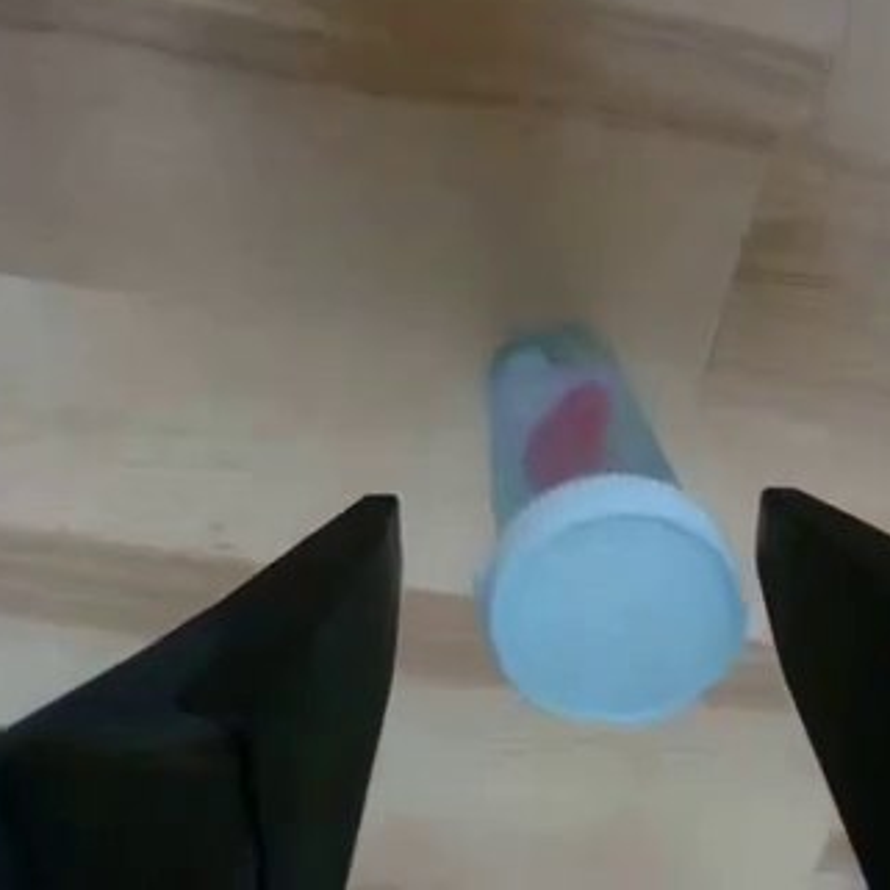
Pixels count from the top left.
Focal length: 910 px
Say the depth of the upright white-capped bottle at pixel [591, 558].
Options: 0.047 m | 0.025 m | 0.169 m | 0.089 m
0.089 m
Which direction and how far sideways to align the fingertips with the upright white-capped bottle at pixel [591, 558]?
left by 0.003 m
